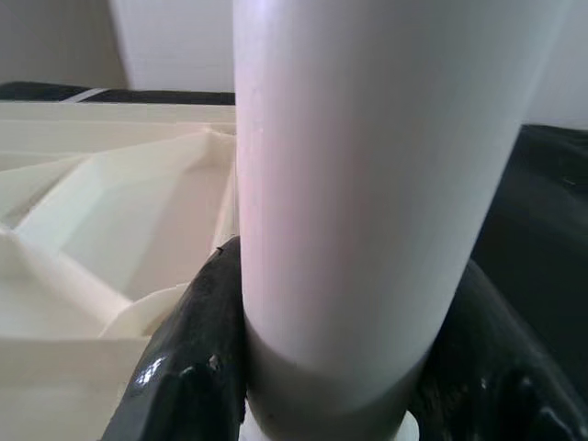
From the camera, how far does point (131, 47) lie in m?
0.575

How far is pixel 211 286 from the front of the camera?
0.065 meters

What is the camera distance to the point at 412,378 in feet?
0.206

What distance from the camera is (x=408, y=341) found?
0.057 meters

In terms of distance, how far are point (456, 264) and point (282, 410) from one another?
0.039 m

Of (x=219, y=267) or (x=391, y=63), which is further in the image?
(x=219, y=267)

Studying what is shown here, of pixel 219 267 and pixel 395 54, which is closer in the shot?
pixel 395 54

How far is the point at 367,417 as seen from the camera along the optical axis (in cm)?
6.3

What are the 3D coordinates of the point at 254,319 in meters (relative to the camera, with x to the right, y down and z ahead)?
(-0.007, 0.017, 0.061)

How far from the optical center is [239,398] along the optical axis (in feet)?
0.202

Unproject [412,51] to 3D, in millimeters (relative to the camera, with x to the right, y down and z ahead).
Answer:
(15, -21, 46)

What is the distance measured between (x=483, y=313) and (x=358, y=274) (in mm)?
24

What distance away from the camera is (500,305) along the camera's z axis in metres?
0.060

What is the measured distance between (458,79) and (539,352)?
43mm

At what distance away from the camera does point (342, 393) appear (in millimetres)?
60

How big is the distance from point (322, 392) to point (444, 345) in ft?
0.070

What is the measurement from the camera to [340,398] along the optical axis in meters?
0.061

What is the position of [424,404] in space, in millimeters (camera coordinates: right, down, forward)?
(22, 33, 64)

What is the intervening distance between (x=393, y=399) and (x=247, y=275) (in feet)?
0.108
